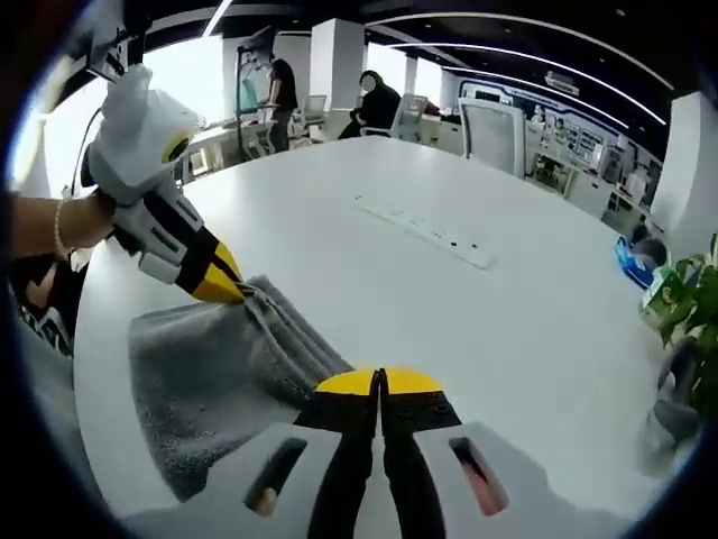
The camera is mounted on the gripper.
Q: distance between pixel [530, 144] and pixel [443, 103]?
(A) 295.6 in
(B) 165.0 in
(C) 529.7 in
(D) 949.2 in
B
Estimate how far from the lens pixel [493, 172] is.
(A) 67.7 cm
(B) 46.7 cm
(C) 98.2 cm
A
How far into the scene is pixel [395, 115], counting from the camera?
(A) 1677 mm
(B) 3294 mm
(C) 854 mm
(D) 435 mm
A
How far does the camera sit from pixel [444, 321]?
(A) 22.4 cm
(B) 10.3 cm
A
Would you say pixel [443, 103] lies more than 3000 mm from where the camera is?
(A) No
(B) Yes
B
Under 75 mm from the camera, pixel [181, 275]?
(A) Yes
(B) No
B
